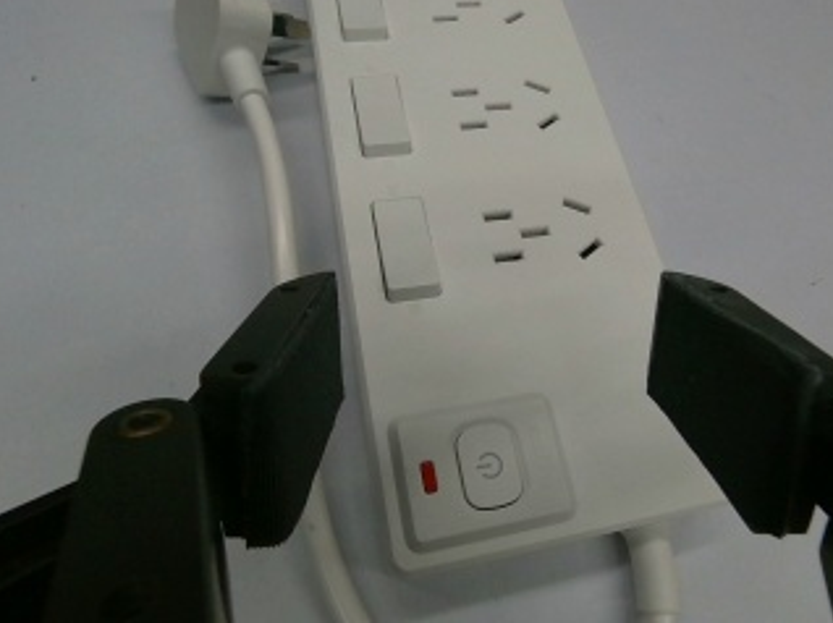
If you kept only the pixel columns with index above width / 2, would the plug still be visible?
no

If I drag the plug straight away from the white power strip, which way does it move in the image, right or left?
left

